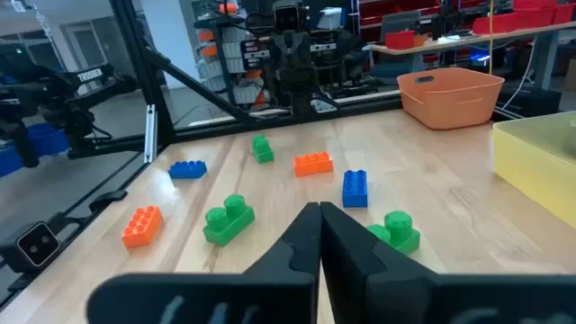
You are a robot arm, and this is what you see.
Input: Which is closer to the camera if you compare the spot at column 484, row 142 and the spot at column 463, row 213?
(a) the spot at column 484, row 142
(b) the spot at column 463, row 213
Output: b
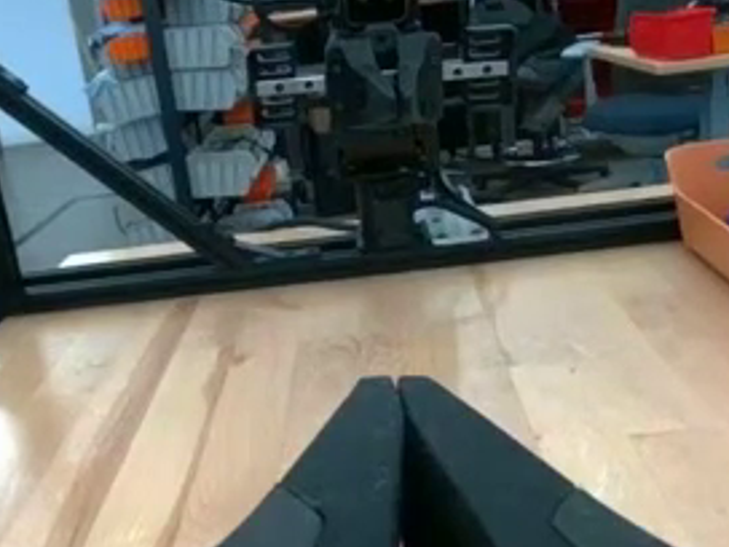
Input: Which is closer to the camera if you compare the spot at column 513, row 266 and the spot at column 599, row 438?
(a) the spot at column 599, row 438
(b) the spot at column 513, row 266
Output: a
